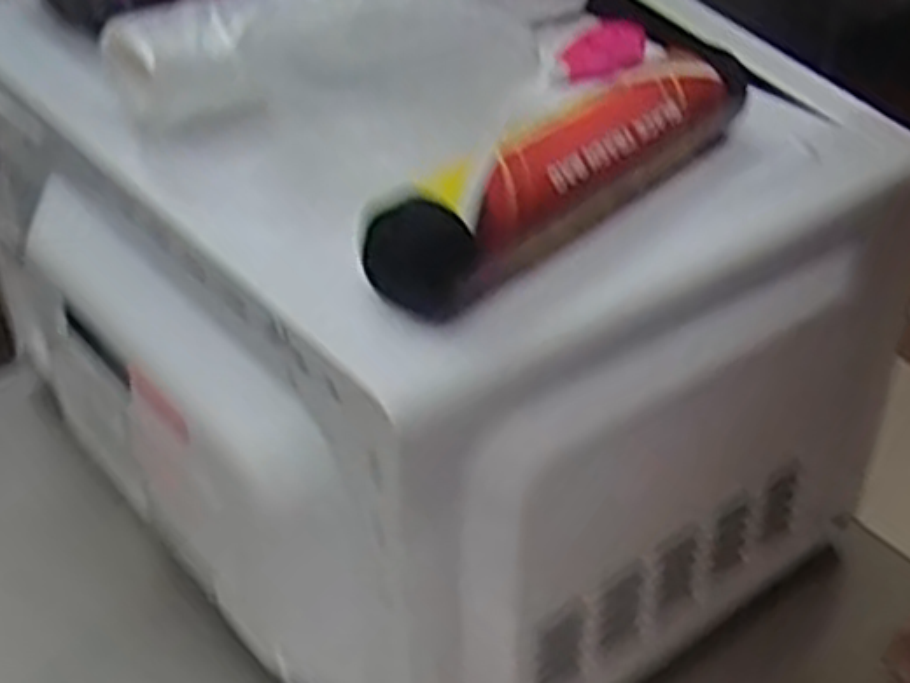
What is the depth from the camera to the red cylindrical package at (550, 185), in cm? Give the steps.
Opposite edges: (371, 287), (725, 68)
True span across the line of sight ≈ 15.5 cm
Span in the image = √((725 − 371)² + (287 − 68)²) = 416 px
Focal length ≈ 1180 px
Depth = focal length × true span / span in the image = 1180 × 15.5 / 416 = 44.0 cm
